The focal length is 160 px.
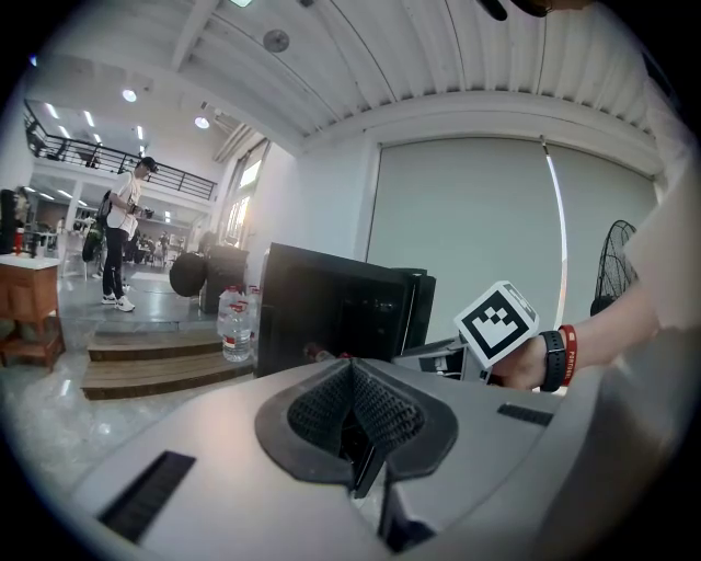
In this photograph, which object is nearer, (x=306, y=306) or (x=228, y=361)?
(x=306, y=306)

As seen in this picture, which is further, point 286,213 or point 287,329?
point 286,213

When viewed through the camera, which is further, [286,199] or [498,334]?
[286,199]

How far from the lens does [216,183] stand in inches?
187.12

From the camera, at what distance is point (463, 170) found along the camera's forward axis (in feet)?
4.139

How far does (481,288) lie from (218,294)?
2.883 metres

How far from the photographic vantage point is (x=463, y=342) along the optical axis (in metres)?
0.171

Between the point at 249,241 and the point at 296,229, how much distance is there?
4.268ft

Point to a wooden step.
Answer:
[154,367]

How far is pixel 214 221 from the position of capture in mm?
4585

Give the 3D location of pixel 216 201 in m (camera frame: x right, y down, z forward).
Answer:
(-4.750, -2.789, 4.611)

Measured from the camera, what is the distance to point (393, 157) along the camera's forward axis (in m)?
1.650

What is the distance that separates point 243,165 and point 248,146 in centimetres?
69.7

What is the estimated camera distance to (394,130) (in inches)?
58.71

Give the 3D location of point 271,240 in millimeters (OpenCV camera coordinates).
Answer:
(-1170, -578, 2283)

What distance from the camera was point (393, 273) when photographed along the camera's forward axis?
0.430m

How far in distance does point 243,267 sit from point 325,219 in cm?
133.5

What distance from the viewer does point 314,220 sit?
1.849m
